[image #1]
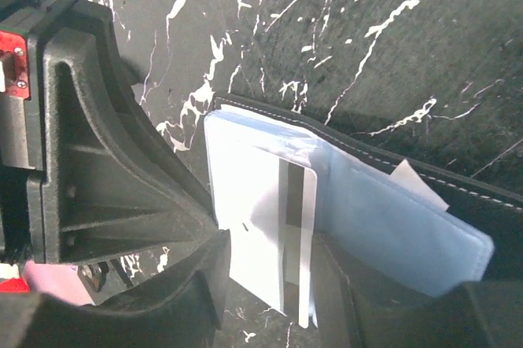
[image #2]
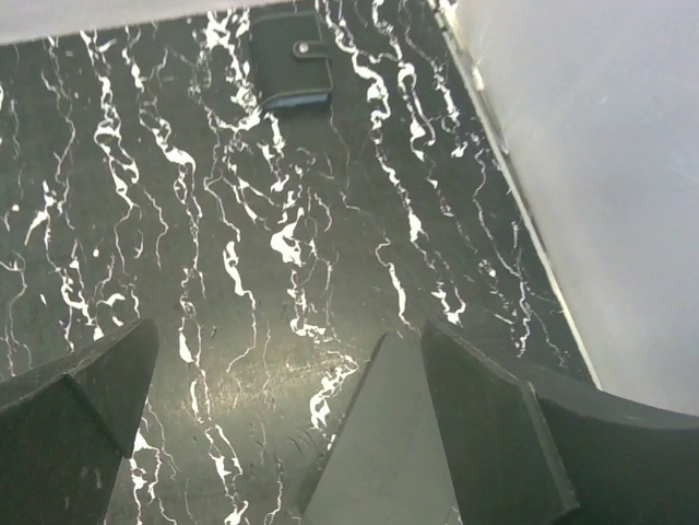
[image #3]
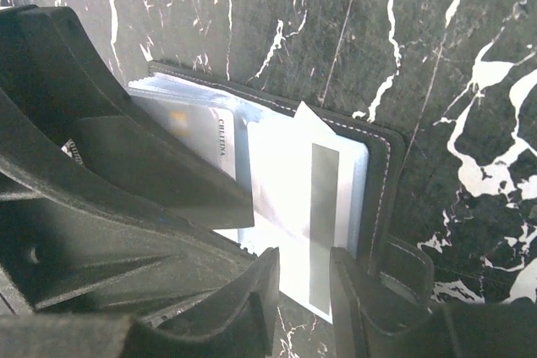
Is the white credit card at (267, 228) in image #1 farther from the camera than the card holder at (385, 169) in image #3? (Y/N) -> Y.
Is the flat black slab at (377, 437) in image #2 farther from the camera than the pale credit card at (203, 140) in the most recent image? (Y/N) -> Y.
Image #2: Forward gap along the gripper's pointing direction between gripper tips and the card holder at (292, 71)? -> 15.1 in.
